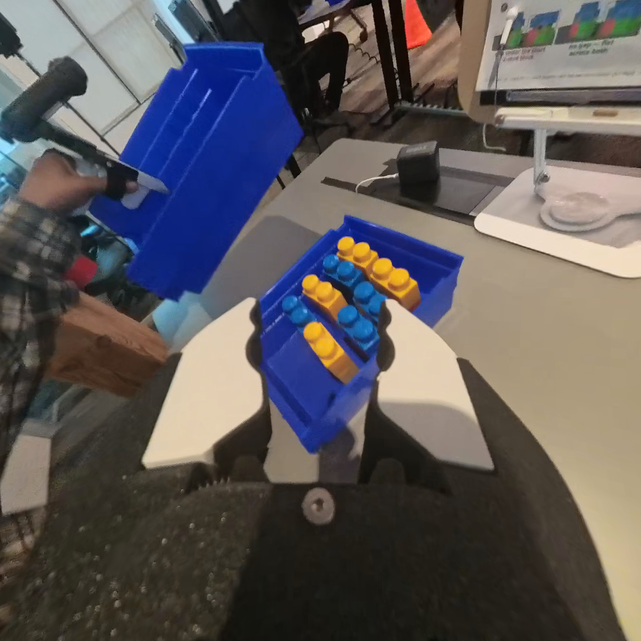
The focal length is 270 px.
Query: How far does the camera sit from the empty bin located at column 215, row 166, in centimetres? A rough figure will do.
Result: 30 cm
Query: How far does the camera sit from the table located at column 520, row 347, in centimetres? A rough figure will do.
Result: 34 cm
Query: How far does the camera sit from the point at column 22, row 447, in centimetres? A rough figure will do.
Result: 173 cm
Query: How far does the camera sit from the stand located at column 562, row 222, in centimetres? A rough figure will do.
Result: 39 cm
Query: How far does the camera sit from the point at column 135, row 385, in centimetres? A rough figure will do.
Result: 84 cm
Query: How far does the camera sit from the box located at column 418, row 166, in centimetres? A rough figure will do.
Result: 54 cm
